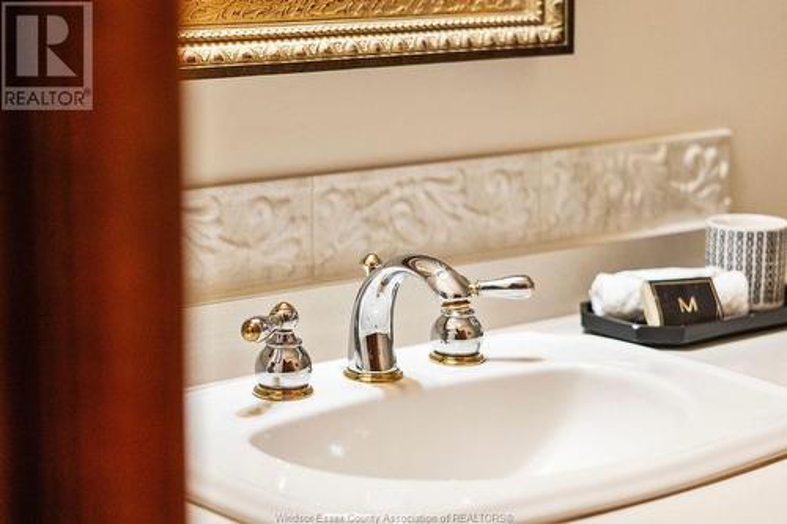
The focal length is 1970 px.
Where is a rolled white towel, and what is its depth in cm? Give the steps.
Position in the image: (630, 290)
Edge pixels: (591, 293), (748, 287)
Size in pixels = sqrt((748 - 591)^2 + (293 - 287)^2) = 157 px
True size ≈ 16.7 cm
Distance from the camera = focal length * true size / size in pixels = 1970 * 16.7 / 157 = 209.5 cm
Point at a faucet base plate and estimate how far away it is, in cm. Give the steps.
Position in the image: (373, 376)
Edge pixels: (345, 375), (403, 375)
Size in pixels = 403 - 345 = 58 px
True size ≈ 5.5 cm
Distance from the camera = focal length * true size / size in pixels = 1970 * 5.5 / 58 = 186.8 cm
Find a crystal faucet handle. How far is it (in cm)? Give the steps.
Position in the image: (279, 354)
Edge pixels: (271, 310), (288, 398)
Size in pixels = sqrt((288 - 271)^2 + (398 - 310)^2) = 90 px
True size ≈ 8.3 cm
Distance from the camera = focal length * true size / size in pixels = 1970 * 8.3 / 90 = 181.7 cm
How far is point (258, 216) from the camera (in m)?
1.934
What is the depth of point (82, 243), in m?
0.819
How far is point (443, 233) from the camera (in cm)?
210.3
